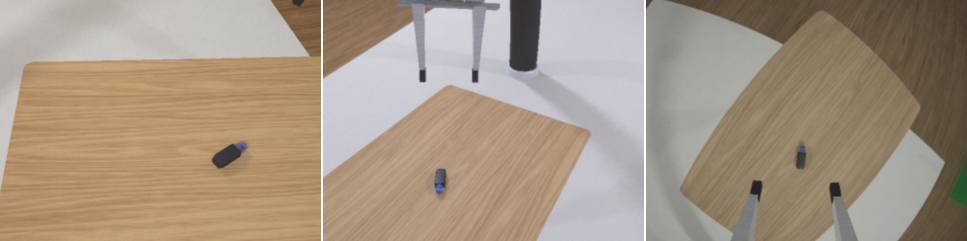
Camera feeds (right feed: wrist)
Query: What left-right shift would put the TCP in line with the plug (centimetres)?
Result: Right by 0.7 centimetres.
